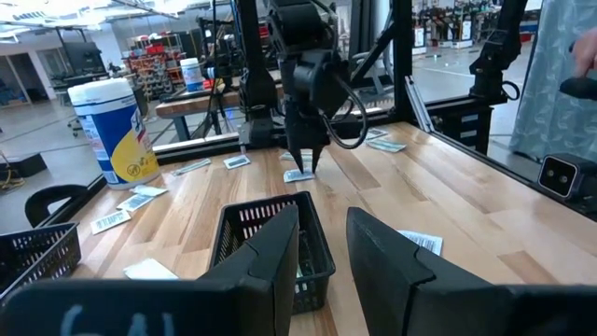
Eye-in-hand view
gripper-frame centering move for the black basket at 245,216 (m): left: 0.08; down: 0.13
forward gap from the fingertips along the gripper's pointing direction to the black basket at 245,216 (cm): 25
